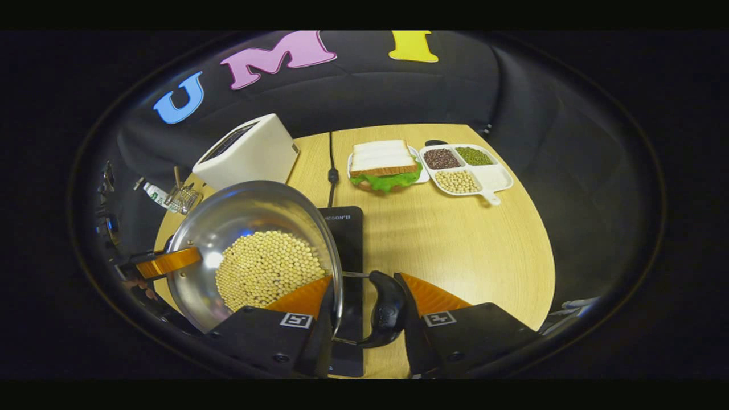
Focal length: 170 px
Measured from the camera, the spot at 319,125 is 0.506 meters away.
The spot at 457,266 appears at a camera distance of 0.178 meters.
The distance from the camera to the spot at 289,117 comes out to 0.455 meters.
